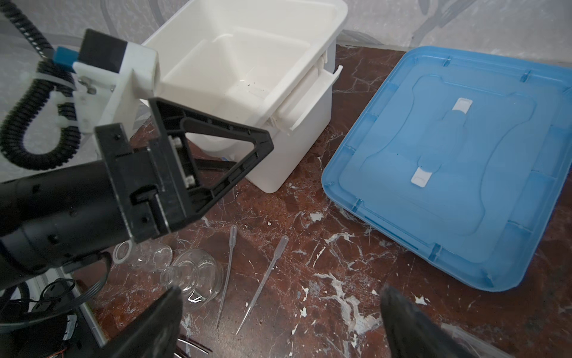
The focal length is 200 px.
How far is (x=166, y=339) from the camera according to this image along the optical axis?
8.1 centimetres

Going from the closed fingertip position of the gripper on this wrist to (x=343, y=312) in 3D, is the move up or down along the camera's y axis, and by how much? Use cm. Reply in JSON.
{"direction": "down", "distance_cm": 10.8}

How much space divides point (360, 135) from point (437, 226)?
6.61 inches

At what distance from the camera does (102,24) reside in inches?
18.94

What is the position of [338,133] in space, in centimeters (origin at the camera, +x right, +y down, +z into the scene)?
(11.1, -8.1, 37.1)

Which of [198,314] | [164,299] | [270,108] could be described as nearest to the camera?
[164,299]

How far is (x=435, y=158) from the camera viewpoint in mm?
298

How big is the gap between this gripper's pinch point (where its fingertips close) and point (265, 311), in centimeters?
22.5

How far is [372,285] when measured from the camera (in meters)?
0.261

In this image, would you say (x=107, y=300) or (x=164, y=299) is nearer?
(x=164, y=299)

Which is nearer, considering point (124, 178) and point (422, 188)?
point (124, 178)

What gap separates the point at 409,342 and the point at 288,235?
0.249 m

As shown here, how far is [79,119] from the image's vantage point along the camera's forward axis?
148mm

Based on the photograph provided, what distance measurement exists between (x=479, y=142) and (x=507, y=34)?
0.691 feet

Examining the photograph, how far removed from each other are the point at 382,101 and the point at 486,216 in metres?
0.219

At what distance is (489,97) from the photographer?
0.314 metres

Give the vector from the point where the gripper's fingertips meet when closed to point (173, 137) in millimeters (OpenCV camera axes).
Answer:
(-59, -73, 21)

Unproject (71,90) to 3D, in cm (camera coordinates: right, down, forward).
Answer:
(-15.1, -6.2, 14.6)

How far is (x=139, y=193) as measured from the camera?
4.49 inches

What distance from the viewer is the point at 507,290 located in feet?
0.734

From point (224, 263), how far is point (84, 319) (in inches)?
10.68

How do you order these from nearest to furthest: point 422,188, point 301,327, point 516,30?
1. point 301,327
2. point 422,188
3. point 516,30

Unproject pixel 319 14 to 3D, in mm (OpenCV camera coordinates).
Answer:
(54, -202, 262)

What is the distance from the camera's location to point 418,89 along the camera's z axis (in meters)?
0.354

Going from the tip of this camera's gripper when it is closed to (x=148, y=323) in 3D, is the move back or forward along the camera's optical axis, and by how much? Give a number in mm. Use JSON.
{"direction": "back", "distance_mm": 23}

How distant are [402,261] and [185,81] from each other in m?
0.490

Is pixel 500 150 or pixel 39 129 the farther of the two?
pixel 39 129
